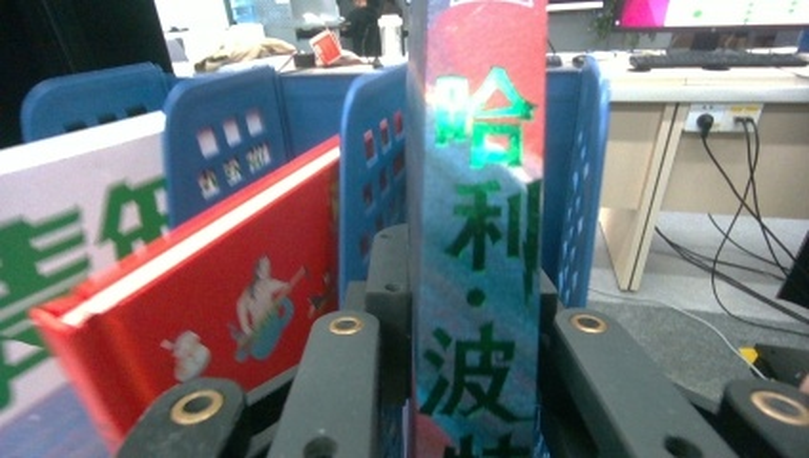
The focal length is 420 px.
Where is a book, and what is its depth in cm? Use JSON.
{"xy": [203, 310], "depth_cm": 10.4}
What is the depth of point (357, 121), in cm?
15.5
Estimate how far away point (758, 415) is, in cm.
5.4
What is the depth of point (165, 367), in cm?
9.5
